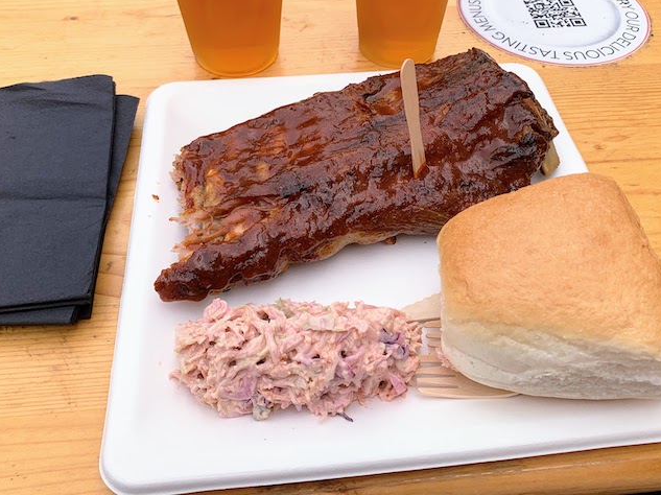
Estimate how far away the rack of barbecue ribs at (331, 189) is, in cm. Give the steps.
Opposite edges: (179, 217), (549, 113)
True size ≈ 19.8 cm
Apparent size = √((549 − 179)² + (217 − 113)²) = 384 px
Focal length ≈ 690 px
Depth = focal length × true size ÷ apparent size = 690 × 19.8 ÷ 384 = 35.6 cm
